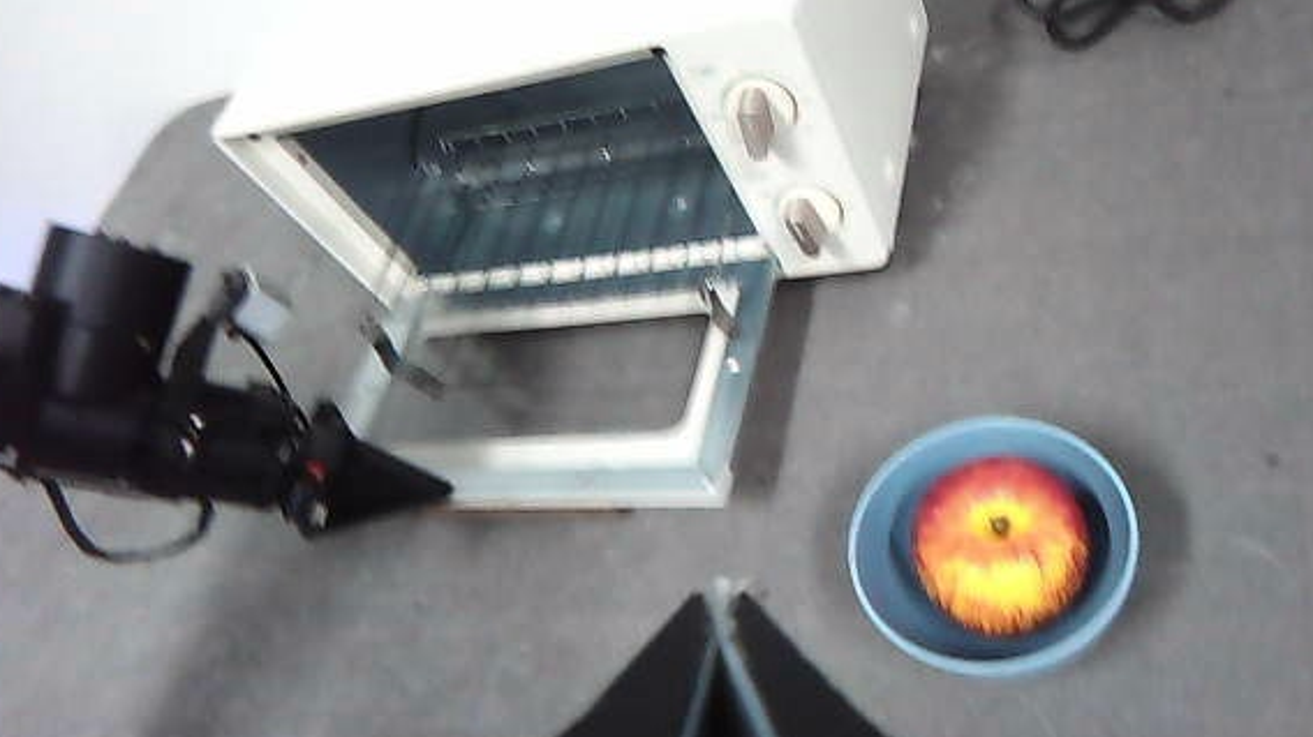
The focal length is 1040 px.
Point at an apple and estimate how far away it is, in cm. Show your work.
Location: (999, 523)
Endpoints: (1002, 458), (1002, 634)
Size in pixels = 634 - 458 = 176 px
True size ~ 7.6 cm
Distance from the camera = focal length * true size / size in pixels = 1040 * 7.6 / 176 = 44.9 cm
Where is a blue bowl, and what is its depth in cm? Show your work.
Location: (914, 622)
Endpoints: (849, 546), (1138, 546)
Size in pixels = 1138 - 849 = 289 px
True size ~ 12.3 cm
Distance from the camera = focal length * true size / size in pixels = 1040 * 12.3 / 289 = 44.3 cm
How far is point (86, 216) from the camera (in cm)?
128.8
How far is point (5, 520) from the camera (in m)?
0.83
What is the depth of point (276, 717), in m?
0.61
